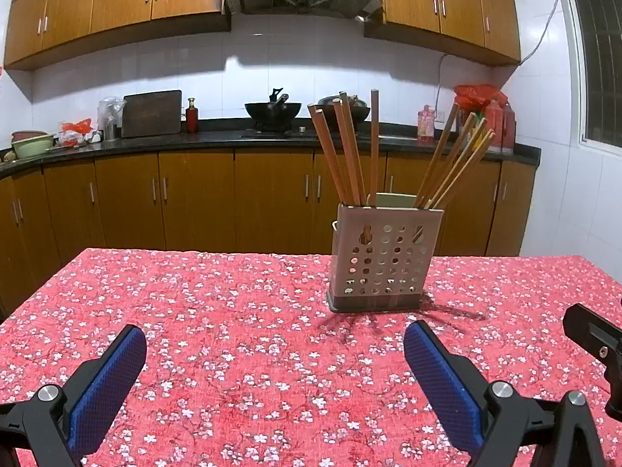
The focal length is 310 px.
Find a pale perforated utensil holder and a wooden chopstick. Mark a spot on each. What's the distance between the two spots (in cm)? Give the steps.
Pale perforated utensil holder: pixel (383, 248), depth ≈ 35.5 cm
Wooden chopstick: pixel (322, 137), depth ≈ 29.1 cm
Gap across the image ≈ 13.9 cm
Depth gap = 35.5 - 29.1 = 6.4 cm
Total distance = sqrt(gap across the image^2 + depth gap^2) = sqrt(13.9^2 + 6.4^2) = 15.3 cm
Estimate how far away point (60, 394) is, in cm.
6.1
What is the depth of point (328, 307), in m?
0.396
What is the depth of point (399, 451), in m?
0.191
